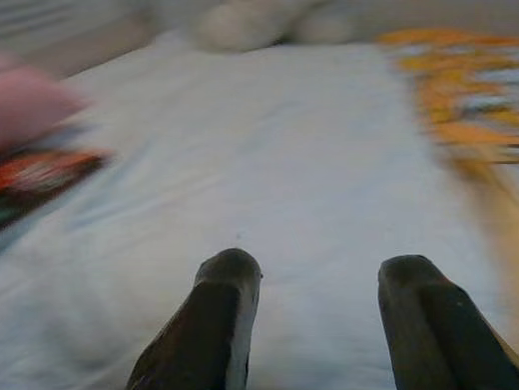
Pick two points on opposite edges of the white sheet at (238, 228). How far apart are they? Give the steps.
Real size: about 46.9 cm
Edge pixels: (43, 211), (494, 251)
Size in the image = sqrt((494 - 43)^2 + (251 - 211)^2) = 453 px
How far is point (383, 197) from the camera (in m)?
0.468
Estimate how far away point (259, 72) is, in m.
0.929
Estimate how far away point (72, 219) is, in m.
0.431
